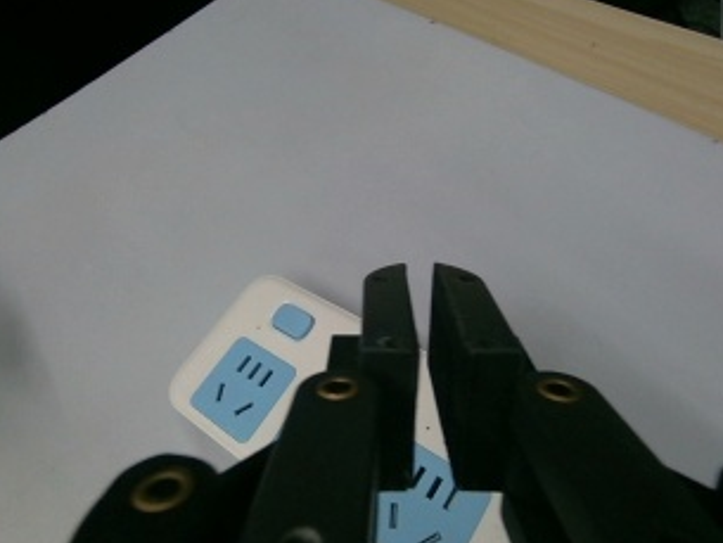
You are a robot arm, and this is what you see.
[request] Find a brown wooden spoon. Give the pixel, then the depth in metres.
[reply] no brown wooden spoon visible
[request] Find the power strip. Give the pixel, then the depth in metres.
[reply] column 247, row 387, 0.20m
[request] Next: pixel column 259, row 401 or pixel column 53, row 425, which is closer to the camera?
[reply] pixel column 259, row 401
